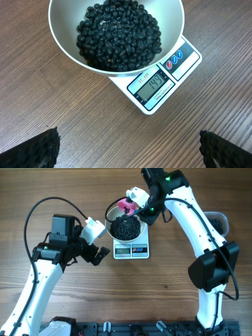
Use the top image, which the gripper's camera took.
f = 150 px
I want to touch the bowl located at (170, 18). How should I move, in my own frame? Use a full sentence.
The TCP reaches the bowl located at (170, 18) after a tool-frame translation of 5.6 centimeters right, 6.1 centimeters up and 17.1 centimeters forward.
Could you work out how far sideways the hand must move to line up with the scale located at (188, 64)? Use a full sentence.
The lateral offset of the scale located at (188, 64) from the gripper fingertips is 9.9 centimeters right.
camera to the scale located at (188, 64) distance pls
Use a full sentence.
The camera's distance to the scale located at (188, 64) comes out to 27.3 centimeters.
